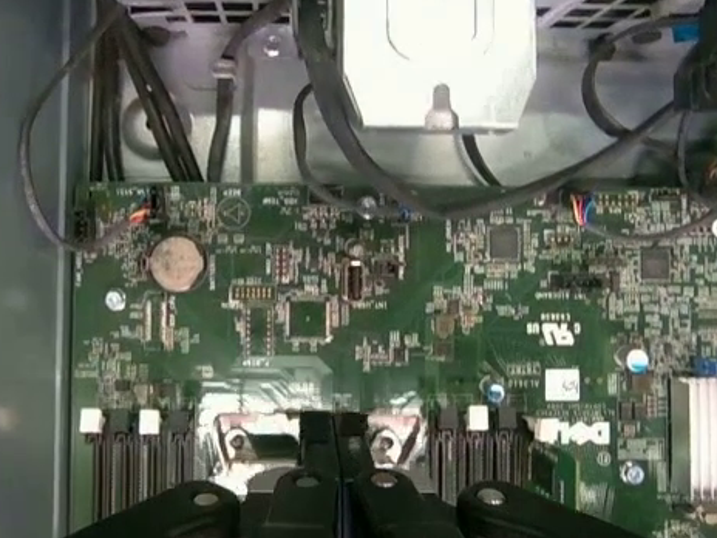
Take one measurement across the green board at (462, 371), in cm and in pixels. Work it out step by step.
Real span ~ 22.8 cm
Opposite edges: (73, 351), (676, 382)
Apparent span = sqrt((676 - 73)**2 + (382 - 351)**2) = 604 px
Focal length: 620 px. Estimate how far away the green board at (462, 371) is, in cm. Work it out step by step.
Distance from the camera = focal length * real span / apparent span = 620 * 22.8 / 604 = 23.4 cm
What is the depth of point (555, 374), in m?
0.23
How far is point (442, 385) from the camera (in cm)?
23.0
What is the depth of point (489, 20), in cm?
15.1
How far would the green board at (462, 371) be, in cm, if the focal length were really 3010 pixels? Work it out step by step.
Distance from the camera = focal length * real span / apparent span = 3010 * 22.8 / 604 = 113.6 cm
